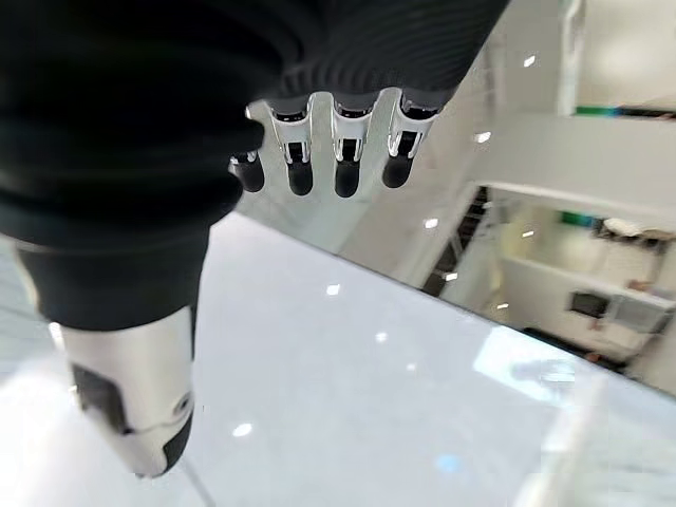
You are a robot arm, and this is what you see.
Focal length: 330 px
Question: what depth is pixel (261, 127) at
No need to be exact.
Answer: About 0.07 meters.

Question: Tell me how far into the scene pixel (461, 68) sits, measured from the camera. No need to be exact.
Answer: I'd say 0.09 meters.

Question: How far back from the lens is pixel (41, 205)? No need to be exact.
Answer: Estimated at 0.05 meters.

